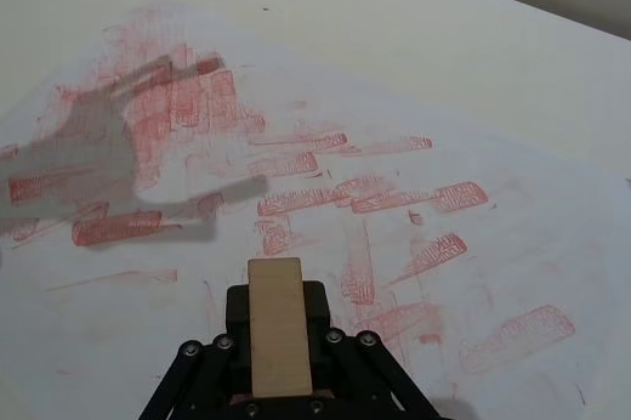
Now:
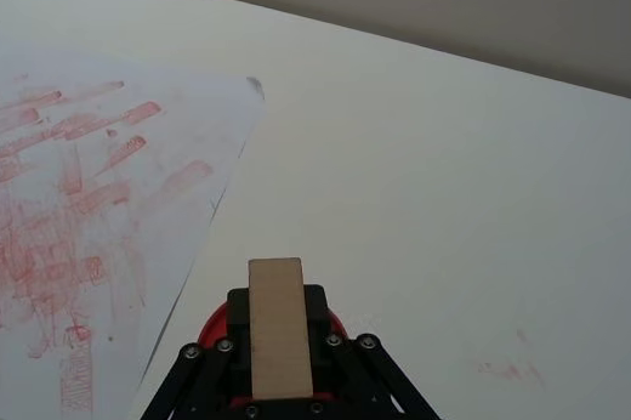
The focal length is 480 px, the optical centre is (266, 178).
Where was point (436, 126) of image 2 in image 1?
out of view
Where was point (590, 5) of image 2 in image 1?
out of view
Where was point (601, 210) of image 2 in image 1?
out of view
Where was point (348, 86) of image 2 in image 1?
out of view
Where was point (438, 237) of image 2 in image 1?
out of view
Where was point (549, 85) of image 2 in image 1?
out of view
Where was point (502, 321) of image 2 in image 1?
out of view
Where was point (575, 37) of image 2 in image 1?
out of view
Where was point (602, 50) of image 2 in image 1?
out of view
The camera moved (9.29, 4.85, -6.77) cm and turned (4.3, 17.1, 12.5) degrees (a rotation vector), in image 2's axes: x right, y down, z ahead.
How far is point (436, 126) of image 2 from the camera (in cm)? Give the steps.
Match in image 1: out of view, so can't triangulate
Depth ≈ 25.1 cm
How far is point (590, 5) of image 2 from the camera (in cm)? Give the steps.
Match in image 1: out of view, so can't triangulate
Depth ≈ 24.3 cm
